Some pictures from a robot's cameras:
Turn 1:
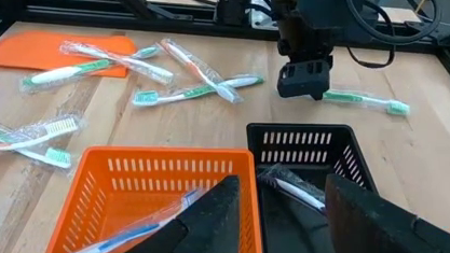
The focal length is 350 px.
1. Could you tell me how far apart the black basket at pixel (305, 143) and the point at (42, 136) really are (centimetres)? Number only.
28.4
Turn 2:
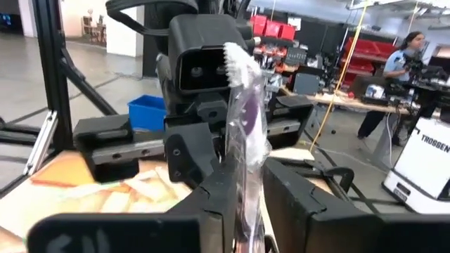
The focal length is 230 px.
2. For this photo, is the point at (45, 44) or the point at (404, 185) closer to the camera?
point at (45, 44)
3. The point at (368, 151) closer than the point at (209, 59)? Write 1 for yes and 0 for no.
0
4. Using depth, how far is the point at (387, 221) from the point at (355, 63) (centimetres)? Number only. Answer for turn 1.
53.1
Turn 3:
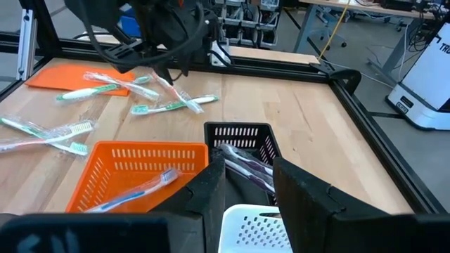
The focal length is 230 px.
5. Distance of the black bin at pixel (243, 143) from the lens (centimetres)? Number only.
39.7
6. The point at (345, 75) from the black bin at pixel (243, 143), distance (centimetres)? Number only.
40.4
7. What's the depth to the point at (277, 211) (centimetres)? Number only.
22.9
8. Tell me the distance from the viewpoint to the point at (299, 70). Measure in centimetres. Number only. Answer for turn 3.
64.6
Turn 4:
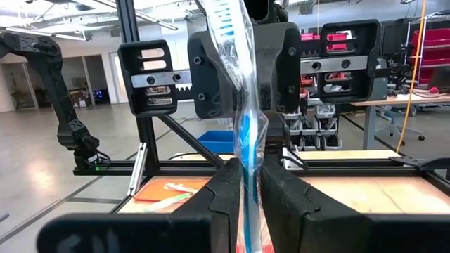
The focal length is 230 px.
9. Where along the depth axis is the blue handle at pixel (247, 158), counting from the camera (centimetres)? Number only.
9.8
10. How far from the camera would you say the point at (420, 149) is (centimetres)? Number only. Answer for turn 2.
201.0
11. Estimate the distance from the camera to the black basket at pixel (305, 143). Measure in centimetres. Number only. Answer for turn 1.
37.0
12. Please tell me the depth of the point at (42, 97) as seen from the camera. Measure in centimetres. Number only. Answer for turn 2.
290.4
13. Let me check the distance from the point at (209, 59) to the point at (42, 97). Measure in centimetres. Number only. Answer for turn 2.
364.0
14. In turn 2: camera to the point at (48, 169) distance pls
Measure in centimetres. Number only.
51.0
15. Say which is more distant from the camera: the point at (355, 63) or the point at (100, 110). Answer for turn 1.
point at (355, 63)
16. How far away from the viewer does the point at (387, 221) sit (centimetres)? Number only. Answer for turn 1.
7.0
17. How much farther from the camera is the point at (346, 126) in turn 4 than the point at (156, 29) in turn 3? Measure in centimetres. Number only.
328.3
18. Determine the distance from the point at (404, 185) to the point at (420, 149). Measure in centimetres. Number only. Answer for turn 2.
35.9
